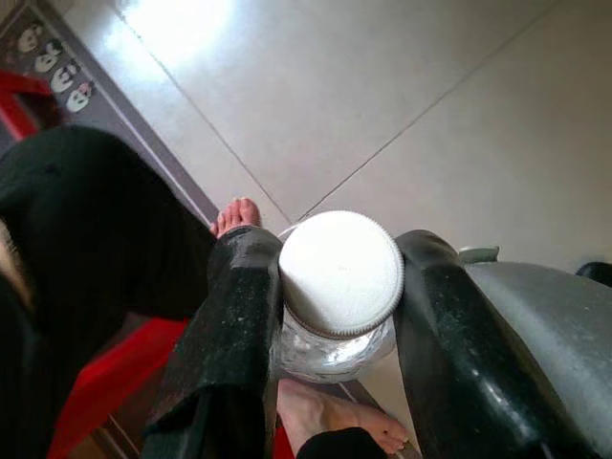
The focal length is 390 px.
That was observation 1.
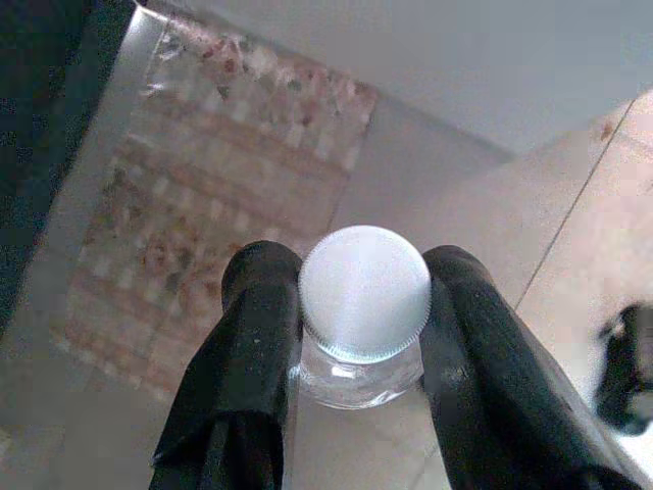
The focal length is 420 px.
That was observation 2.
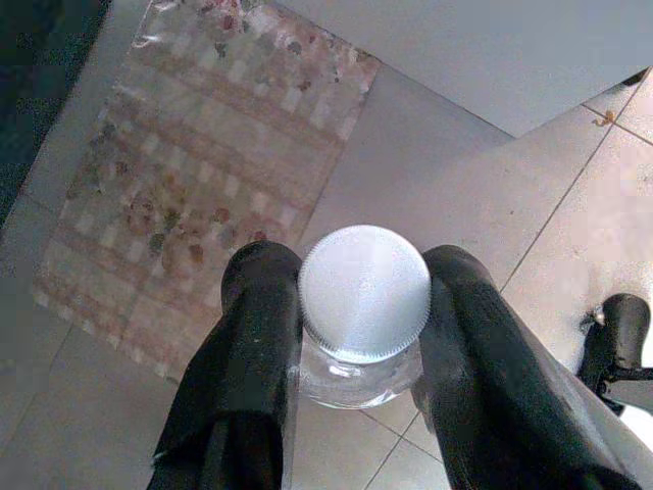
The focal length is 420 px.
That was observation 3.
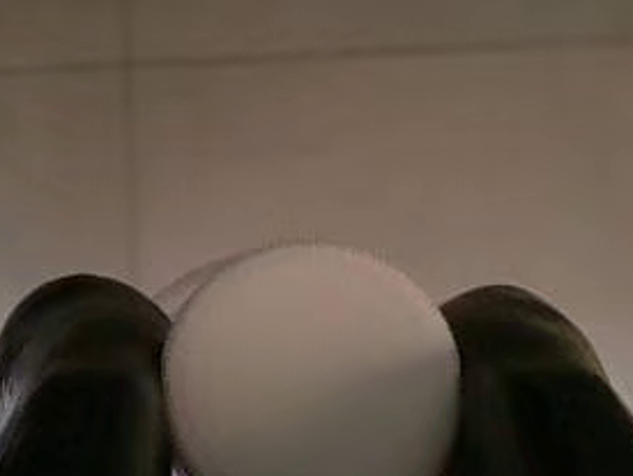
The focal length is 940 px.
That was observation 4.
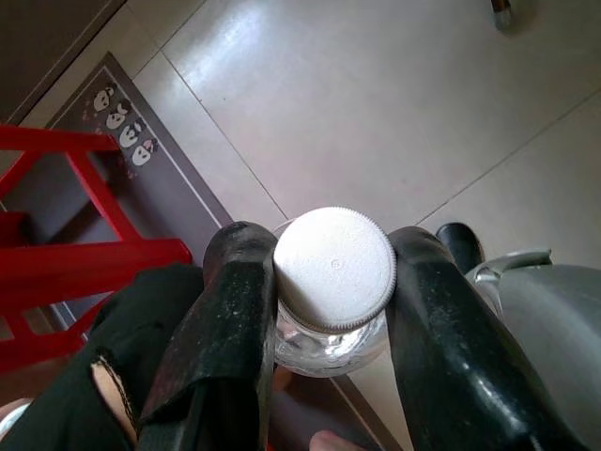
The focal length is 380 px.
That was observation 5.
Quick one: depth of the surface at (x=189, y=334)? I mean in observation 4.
I'd estimate 3.4 inches.
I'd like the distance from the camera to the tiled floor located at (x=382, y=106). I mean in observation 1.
It's roughly 25.3 inches from the lens.
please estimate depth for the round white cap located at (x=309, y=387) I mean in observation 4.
3.3 inches from the camera.
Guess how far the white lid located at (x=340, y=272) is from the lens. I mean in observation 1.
Approximately 3.2 inches.
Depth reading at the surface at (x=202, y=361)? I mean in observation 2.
About 2.5 inches from the camera.
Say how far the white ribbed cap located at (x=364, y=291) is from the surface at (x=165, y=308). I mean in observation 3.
Roughly 28.0 inches in a straight line.
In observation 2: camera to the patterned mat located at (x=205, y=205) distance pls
I'd say 28.3 inches.
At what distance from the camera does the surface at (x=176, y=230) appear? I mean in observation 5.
The depth is 30.1 inches.
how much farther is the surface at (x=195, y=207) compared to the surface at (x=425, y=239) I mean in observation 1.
The surface at (x=195, y=207) sits 24.1 inches further back.
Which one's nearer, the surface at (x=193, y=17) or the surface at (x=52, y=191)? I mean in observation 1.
The surface at (x=52, y=191) is closer to the camera.
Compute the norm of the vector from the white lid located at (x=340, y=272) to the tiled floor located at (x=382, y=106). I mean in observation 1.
My estimate is 24.1 inches.
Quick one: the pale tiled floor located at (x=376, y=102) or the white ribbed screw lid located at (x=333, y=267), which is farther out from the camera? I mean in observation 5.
The farther one is the pale tiled floor.
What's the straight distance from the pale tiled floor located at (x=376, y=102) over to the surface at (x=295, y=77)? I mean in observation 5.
I'd say 6.1 inches.
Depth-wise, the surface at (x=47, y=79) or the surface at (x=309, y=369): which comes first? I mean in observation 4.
Going with the surface at (x=309, y=369).
